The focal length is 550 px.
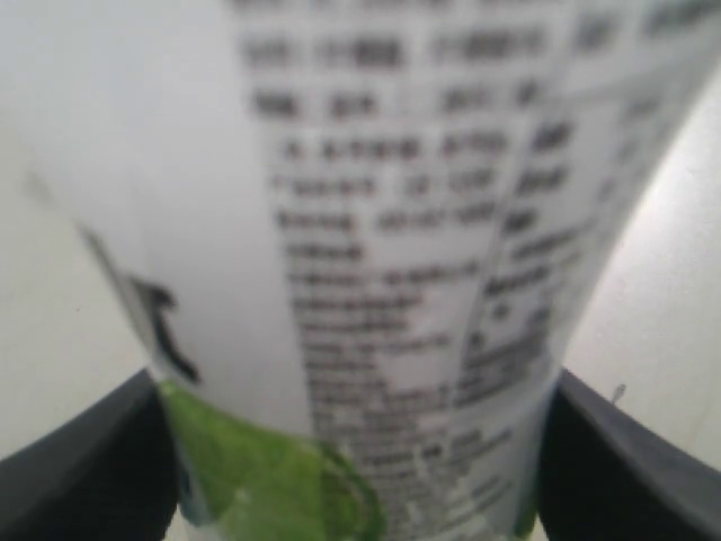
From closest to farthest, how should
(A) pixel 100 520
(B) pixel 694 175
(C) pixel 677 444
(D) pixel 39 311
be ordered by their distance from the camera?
(A) pixel 100 520
(C) pixel 677 444
(D) pixel 39 311
(B) pixel 694 175

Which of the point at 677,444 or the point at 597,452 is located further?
the point at 677,444

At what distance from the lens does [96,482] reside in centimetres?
7.2

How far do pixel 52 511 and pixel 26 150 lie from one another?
260 mm

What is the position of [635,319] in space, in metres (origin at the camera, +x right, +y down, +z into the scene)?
(0.097, 0.026, 0.195)

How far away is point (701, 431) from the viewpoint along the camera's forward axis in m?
0.164

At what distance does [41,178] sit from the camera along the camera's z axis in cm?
25.8

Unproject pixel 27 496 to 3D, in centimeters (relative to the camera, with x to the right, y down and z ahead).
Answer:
(-3.7, 2.8, 6.2)

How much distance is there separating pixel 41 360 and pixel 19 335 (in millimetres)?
15

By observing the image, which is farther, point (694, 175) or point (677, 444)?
point (694, 175)

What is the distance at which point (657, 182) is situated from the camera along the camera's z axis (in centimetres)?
25.4

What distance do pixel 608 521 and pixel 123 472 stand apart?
0.068 meters

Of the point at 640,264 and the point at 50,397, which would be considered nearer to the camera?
the point at 50,397

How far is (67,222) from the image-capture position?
0.235 meters

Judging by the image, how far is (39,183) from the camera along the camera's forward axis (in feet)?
0.837

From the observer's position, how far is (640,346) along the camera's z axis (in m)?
0.186

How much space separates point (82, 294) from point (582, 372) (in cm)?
17.6

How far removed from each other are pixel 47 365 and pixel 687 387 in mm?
204

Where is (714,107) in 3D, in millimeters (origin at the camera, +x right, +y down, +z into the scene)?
(193, -74, 303)

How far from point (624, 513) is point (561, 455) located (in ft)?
0.053

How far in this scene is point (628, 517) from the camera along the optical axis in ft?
0.237

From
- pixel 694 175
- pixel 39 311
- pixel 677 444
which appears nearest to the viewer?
pixel 677 444

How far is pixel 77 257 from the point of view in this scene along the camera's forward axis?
0.719ft
